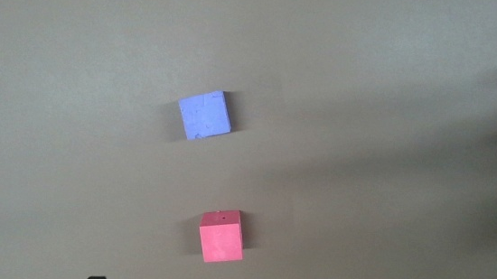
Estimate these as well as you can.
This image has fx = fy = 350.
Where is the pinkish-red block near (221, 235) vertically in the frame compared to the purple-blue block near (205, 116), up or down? Down.
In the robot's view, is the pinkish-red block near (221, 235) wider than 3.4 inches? No.
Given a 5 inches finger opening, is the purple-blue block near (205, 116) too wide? No.
